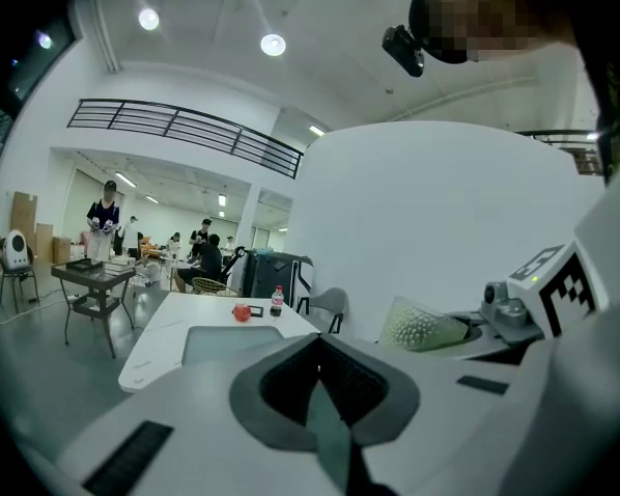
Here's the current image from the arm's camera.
pixel (317, 190) camera depth: 2.58 m
larger camera distance pixel (284, 201) or pixel (186, 277): pixel (284, 201)
pixel (431, 217) range from camera: 1.05 m
pixel (364, 223) depth (from camera): 1.62 m
which nearer pixel (288, 153) vs pixel (425, 218): pixel (425, 218)
d(pixel (317, 190), pixel (288, 153)): 1.85 m
